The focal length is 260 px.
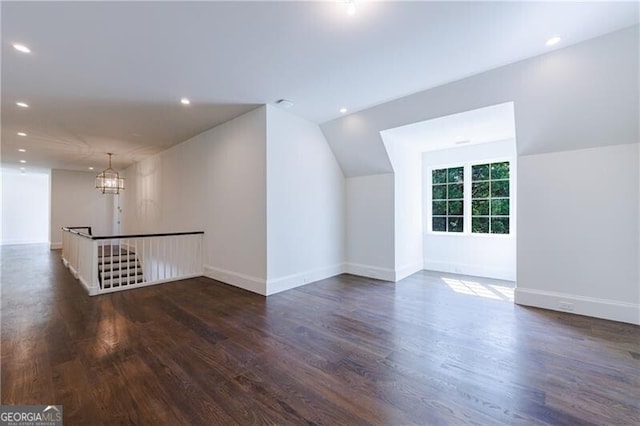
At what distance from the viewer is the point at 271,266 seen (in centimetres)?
414

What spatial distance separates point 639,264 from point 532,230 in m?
1.00

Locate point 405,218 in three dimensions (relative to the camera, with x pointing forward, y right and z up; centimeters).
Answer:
(530, 171, -11)

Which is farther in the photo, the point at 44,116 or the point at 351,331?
the point at 44,116

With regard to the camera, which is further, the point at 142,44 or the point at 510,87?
the point at 510,87

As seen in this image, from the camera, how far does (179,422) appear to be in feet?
5.23

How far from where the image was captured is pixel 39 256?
7.65 meters

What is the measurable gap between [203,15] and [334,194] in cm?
372

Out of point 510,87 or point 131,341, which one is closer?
point 131,341

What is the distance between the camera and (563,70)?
9.18ft

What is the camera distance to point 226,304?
12.1 feet

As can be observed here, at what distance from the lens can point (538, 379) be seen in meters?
2.01

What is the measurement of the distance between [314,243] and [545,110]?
3.76 metres

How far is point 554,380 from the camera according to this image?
78.7 inches

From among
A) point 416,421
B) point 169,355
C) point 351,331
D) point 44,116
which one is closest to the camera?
point 416,421

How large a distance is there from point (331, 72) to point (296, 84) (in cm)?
54

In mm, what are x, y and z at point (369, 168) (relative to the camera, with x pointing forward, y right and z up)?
(5188, 971, 873)

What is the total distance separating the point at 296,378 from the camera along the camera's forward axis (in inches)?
80.4

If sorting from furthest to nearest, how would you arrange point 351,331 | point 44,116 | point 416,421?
point 44,116
point 351,331
point 416,421

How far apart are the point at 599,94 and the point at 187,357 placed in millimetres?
4864

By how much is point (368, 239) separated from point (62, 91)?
5.20m

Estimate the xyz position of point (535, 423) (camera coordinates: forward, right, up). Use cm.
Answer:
(159, 130, -127)

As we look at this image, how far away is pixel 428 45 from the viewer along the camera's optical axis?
259cm
